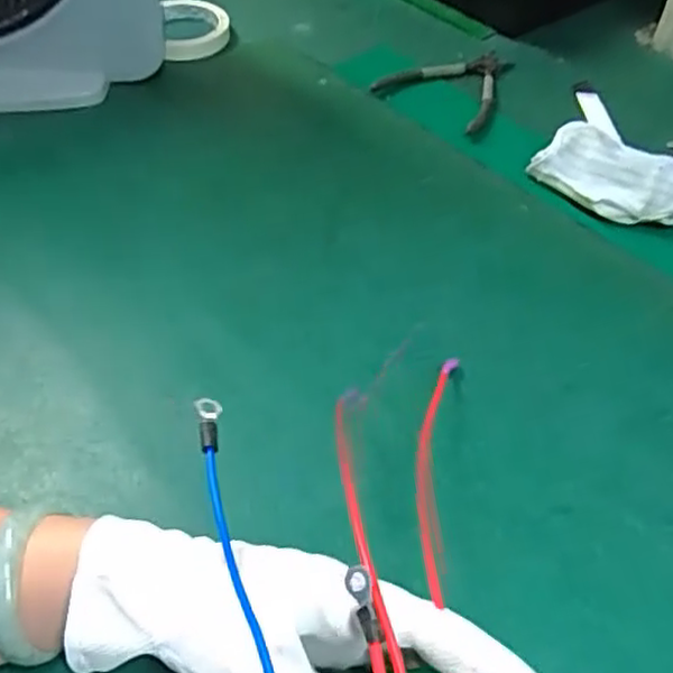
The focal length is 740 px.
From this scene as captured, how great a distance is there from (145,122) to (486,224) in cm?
30.7

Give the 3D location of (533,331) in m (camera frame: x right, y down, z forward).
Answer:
(0.129, -0.003, 0.495)

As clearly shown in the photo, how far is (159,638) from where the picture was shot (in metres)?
0.281

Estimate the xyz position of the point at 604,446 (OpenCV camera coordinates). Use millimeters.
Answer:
(157, 65, 447)

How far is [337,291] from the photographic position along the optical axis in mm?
517

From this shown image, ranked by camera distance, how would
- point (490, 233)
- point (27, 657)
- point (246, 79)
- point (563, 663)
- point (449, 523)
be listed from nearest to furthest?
point (27, 657), point (563, 663), point (449, 523), point (490, 233), point (246, 79)

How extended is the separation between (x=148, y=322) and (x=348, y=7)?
0.445 meters

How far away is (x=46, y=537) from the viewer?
315 mm

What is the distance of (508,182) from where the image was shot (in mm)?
607

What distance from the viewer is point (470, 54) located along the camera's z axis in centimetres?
72.5

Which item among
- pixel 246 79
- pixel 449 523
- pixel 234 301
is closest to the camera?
pixel 449 523

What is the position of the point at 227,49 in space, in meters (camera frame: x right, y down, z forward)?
(-0.108, -0.282, 0.721)

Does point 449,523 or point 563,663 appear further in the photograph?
point 449,523

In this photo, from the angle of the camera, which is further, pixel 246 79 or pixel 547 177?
pixel 246 79

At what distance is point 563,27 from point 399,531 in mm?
607

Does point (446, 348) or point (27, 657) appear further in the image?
point (446, 348)

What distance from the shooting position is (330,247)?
0.544m

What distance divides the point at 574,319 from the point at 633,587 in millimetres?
183

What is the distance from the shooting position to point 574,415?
46.1 cm

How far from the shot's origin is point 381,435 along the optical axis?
1.442 ft

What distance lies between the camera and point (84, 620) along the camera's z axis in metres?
0.294

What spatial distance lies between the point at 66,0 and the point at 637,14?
56.2cm

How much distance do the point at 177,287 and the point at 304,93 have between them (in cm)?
26.3
